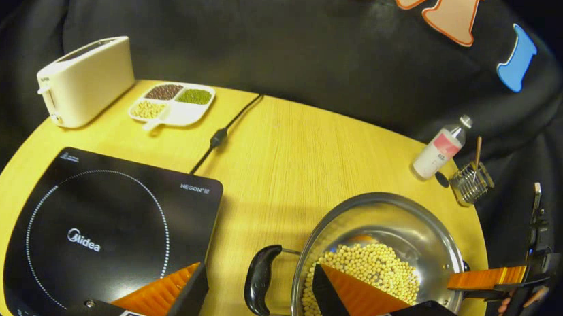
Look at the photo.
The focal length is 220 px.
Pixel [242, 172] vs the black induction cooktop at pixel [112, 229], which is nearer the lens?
Going with the black induction cooktop at pixel [112, 229].
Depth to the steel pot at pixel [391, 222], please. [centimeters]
Looks like 24.9 cm.
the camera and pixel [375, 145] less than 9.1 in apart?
No.
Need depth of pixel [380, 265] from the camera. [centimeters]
Estimated at 22.8 cm.
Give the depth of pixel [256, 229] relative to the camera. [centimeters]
25.3 cm or so.
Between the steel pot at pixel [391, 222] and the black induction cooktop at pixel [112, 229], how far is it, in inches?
~12.6 in
